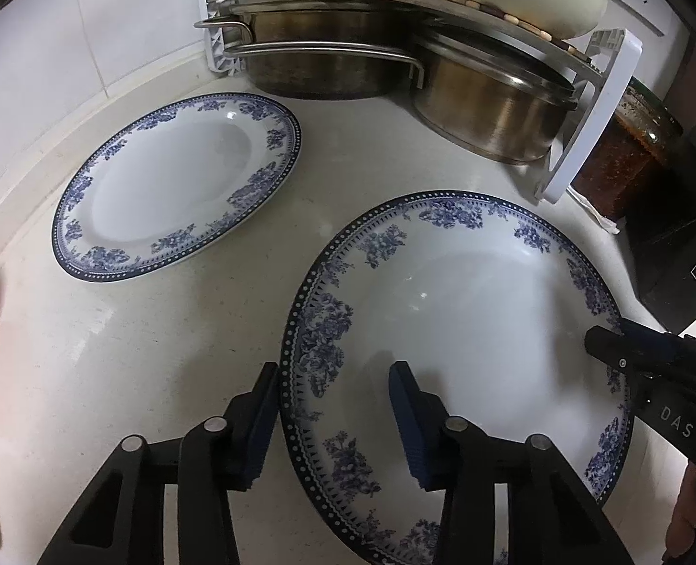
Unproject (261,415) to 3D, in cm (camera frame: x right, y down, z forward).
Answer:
(-2.7, 4.1, 8.2)

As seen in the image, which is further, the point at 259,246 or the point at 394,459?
the point at 259,246

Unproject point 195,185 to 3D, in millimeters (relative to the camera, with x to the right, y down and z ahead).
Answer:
(-104, -68, 175)

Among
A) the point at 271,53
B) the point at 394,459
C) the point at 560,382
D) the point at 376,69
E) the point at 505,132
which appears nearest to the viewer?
the point at 394,459

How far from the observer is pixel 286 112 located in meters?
0.204

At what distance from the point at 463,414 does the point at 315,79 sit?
0.922ft

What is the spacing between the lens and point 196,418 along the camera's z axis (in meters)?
0.106

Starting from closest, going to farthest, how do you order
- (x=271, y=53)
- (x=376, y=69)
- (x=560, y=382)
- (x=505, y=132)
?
1. (x=560, y=382)
2. (x=271, y=53)
3. (x=505, y=132)
4. (x=376, y=69)

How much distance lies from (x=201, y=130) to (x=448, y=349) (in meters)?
0.256

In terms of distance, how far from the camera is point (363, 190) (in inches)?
7.07

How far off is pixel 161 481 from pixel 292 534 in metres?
0.063

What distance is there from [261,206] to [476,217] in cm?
12.5

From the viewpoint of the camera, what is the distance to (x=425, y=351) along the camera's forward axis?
13.0cm

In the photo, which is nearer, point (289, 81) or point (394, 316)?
point (394, 316)

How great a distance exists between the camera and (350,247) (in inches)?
5.55

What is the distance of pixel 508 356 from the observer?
0.130 meters

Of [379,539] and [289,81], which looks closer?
[379,539]

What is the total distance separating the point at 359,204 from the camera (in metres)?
0.173

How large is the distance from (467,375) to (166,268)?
16.7 cm

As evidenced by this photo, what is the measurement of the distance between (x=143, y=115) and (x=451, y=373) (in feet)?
1.228

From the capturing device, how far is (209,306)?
5.23 inches

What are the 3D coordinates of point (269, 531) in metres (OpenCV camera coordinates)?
(-0.031, 0.102, 0.085)

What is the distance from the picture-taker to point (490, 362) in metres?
0.128
